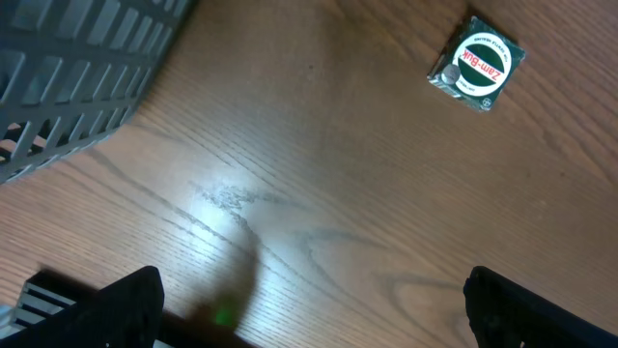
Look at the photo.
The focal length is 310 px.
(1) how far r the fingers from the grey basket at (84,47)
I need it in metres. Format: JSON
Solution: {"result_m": 0.16}
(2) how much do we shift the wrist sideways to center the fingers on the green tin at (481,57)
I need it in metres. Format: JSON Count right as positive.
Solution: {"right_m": 0.16}
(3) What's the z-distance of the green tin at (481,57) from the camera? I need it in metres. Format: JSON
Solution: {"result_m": 0.29}
